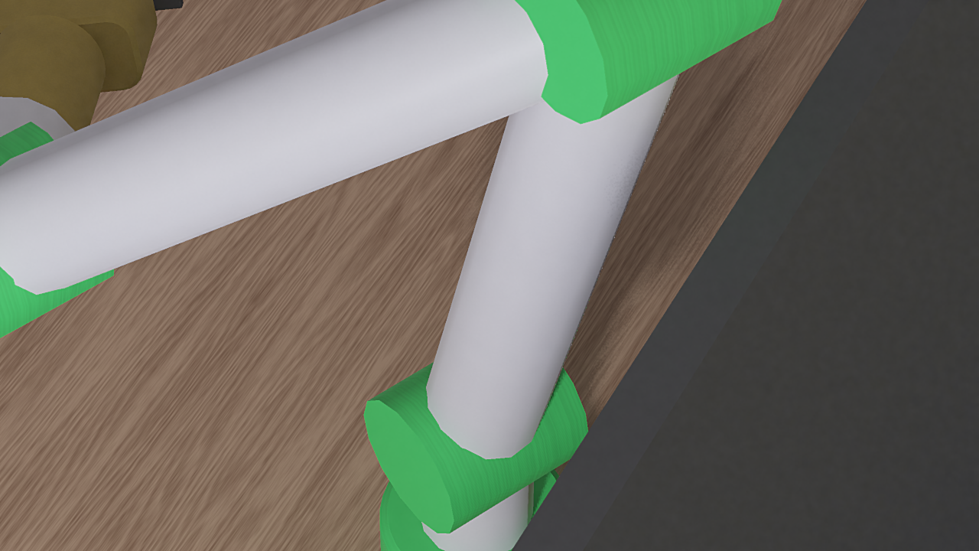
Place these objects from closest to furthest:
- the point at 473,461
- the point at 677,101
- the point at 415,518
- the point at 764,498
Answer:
the point at 764,498 → the point at 473,461 → the point at 415,518 → the point at 677,101

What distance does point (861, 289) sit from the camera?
1.21m

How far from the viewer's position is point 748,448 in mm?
1131

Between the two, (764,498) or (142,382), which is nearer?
(764,498)

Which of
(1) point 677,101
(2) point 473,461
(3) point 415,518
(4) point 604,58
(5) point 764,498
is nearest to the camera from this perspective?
(4) point 604,58

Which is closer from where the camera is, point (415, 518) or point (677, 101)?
point (415, 518)

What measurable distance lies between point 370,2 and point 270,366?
253mm

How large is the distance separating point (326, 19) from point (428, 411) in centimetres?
39.3

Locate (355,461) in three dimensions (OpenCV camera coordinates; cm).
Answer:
(-6.7, 9.2, 148.5)

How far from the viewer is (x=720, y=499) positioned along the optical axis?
3.682ft

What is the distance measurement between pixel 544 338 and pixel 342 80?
0.678ft

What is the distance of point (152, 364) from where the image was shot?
1.52m

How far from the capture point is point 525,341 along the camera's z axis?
122.5 cm

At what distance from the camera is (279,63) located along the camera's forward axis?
1078 mm

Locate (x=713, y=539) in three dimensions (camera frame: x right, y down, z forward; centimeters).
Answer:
(8.5, 10.1, 114.0)

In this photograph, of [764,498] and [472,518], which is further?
[472,518]

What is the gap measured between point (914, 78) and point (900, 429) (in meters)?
0.35

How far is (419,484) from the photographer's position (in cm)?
135.5

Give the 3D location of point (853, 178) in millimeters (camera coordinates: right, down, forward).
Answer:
(135, -36, 1108)

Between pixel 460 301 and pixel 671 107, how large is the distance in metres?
0.41

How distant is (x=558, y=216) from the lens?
112.8 cm

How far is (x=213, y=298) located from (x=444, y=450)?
26.0 cm

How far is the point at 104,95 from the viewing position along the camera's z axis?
1630 mm
